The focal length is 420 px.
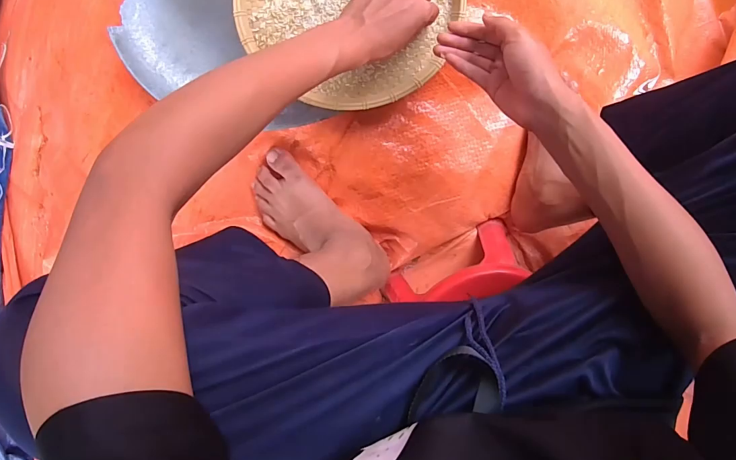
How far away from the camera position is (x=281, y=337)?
27.7cm

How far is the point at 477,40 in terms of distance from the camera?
1.255 feet

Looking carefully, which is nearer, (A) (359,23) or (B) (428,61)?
(A) (359,23)

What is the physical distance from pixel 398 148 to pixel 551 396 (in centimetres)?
36.4

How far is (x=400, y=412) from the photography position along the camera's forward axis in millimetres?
319

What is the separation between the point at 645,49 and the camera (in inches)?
19.27

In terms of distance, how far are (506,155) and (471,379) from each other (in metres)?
0.337

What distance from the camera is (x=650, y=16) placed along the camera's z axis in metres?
0.464

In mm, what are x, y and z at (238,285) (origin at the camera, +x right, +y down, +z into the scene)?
(-104, 45, 320)

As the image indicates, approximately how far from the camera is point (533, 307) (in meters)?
0.361

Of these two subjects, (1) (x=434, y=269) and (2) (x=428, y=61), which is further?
(1) (x=434, y=269)

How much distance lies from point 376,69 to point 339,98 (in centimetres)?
5.7

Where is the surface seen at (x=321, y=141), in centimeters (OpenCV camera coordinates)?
(-6.3, -11.6, 53.8)

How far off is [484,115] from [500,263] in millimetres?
205

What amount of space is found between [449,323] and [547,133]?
0.190 meters

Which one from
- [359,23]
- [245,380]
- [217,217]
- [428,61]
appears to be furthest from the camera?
[217,217]

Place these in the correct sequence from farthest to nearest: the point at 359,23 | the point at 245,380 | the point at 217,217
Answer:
the point at 217,217 > the point at 359,23 > the point at 245,380

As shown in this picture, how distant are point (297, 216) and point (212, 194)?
5.14 inches

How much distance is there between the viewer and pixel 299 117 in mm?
511

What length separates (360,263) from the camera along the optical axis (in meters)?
0.500

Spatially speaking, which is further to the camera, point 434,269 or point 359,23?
point 434,269

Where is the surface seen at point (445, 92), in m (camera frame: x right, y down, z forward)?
(0.105, -0.187, 0.534)

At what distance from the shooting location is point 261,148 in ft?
1.801
